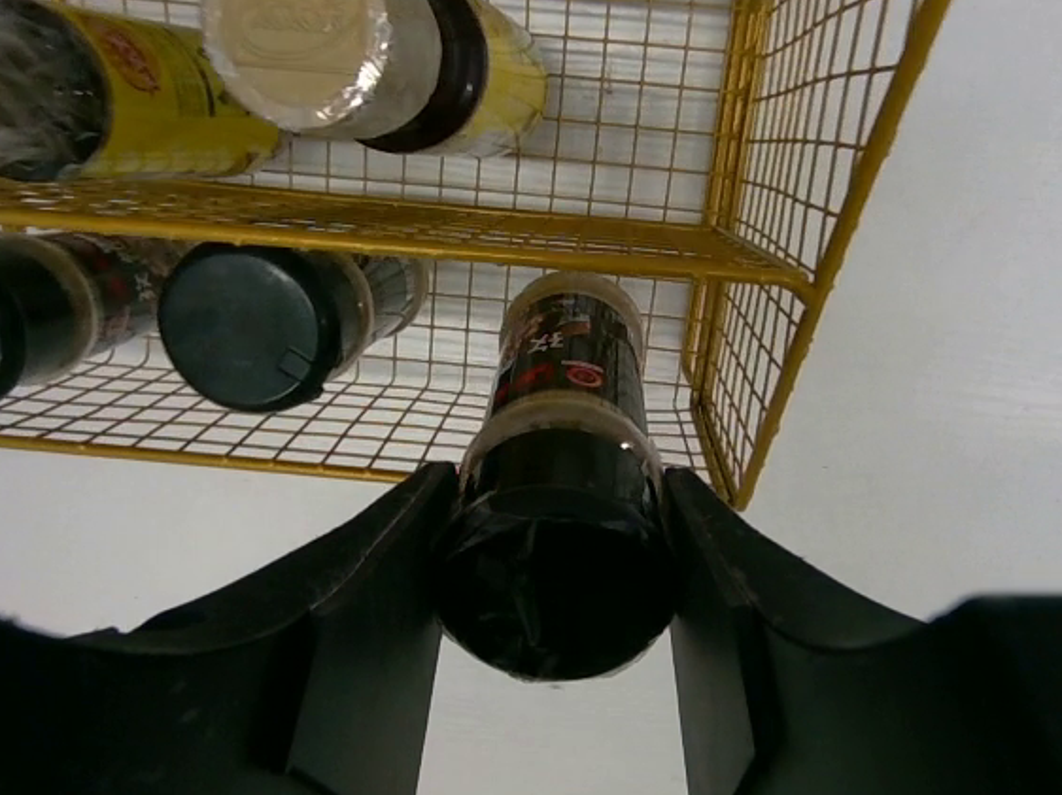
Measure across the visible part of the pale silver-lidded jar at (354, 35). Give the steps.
True span ~ 3.8 cm
Opposite edges: (203, 35), (441, 35)
Apparent span = 441 - 203 = 238 px
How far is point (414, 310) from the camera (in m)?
0.258
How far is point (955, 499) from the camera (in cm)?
33.1
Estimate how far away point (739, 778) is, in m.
0.073
